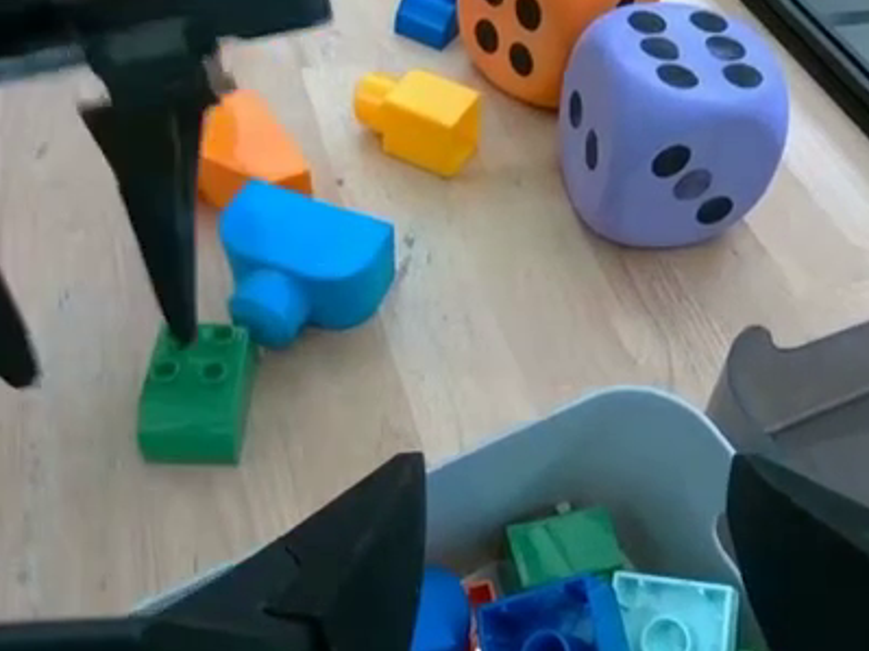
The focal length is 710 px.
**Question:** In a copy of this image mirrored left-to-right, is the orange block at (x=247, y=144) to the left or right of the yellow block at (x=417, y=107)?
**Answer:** right

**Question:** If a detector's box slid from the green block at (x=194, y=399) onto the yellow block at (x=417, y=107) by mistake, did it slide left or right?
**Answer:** right

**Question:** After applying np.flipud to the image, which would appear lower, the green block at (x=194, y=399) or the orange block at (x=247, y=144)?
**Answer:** the orange block

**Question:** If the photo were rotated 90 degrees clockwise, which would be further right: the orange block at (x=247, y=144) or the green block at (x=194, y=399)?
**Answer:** the orange block

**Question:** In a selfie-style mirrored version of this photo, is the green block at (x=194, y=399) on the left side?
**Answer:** no

